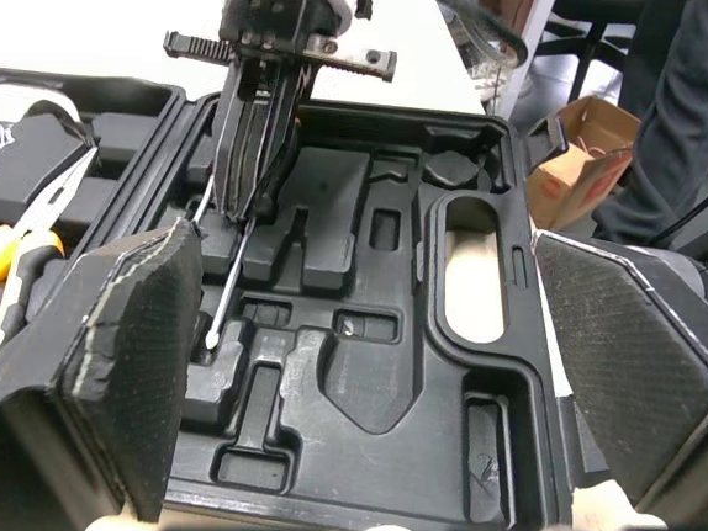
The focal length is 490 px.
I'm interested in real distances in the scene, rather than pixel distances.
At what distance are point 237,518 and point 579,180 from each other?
3.598 feet

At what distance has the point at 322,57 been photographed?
207 mm

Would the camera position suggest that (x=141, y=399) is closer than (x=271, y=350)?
Yes

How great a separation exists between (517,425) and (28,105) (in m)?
0.297

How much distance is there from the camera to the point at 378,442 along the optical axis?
0.169 metres

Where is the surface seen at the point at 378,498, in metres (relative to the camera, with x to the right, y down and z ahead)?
(0.008, 0.076, 0.155)

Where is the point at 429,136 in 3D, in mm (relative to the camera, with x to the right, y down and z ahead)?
(42, -72, 269)

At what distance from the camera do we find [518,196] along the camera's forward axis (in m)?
0.239

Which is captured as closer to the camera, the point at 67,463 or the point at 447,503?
the point at 67,463

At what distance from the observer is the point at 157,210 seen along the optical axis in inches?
8.74

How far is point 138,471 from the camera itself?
0.213 ft

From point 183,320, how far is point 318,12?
169 mm

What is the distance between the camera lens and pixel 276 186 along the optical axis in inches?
9.19

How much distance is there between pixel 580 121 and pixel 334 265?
3.975ft

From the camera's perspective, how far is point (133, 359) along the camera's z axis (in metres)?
0.063

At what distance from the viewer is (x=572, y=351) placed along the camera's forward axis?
8.7 centimetres

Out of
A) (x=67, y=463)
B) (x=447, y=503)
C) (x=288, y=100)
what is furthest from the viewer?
(x=288, y=100)

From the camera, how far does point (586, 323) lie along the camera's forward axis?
3.25 inches

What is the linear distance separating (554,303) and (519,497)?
0.346 feet

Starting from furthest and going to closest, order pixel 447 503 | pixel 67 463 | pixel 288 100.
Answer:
pixel 288 100 > pixel 447 503 > pixel 67 463

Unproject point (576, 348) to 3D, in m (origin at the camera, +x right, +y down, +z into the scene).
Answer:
(0.039, 0.015, 0.086)

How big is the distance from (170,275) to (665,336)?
7.2 centimetres
